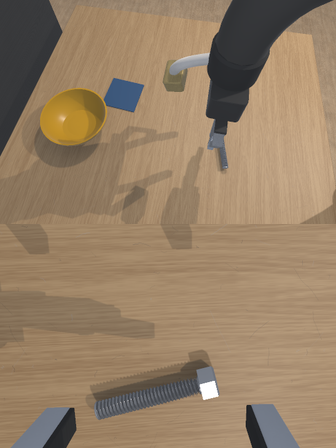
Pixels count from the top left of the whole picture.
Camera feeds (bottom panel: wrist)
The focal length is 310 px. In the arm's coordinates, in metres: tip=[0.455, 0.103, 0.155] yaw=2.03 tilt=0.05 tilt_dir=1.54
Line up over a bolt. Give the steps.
Bolt: at (160, 395)
Spot straight below the gripper: (166, 342)
Gap right in the picture ~ -0.004 m
Gap up in the picture ~ -0.029 m
Picture right, in the arm's axes = (cos(yaw), sin(yaw)) = (cos(2.03), sin(2.03)) = (-0.443, 0.896)
Picture up, in the arm's axes = (-sin(yaw), cos(yaw)) = (-0.896, -0.443)
Move = gap right * picture right + gap up * picture up = -0.004 * (-0.443, 0.896) + (-0.029) * (-0.896, -0.443) = (0.028, 0.009) m
Target = tip + move = (0.455, 0.103) + (0.028, 0.009) = (0.483, 0.112) m
Distance to move = sqrt(0.028**2 + 0.009**2) = 0.029 m
Lined up before moving (within 0.02 m)? 0.029 >= 0.02, so no
